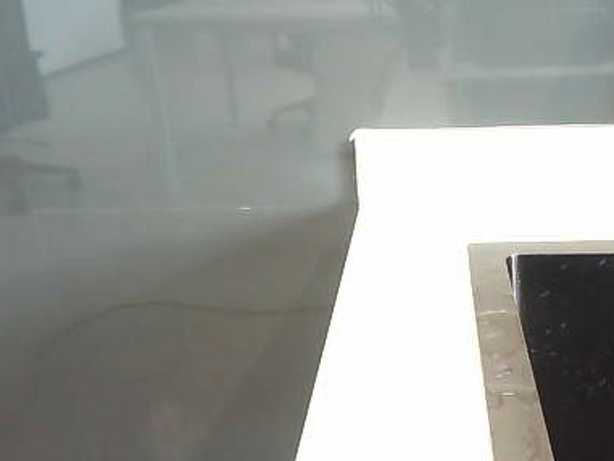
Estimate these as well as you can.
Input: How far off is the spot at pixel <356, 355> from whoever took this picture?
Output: About 374 mm from the camera.
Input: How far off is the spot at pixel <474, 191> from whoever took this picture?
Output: About 594 mm from the camera.
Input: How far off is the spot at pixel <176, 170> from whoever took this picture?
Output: About 636 mm from the camera.
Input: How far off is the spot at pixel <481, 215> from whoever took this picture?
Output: About 563 mm from the camera.
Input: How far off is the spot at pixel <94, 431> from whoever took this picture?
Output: About 739 mm from the camera.
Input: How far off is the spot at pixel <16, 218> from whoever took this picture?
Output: About 667 mm from the camera.
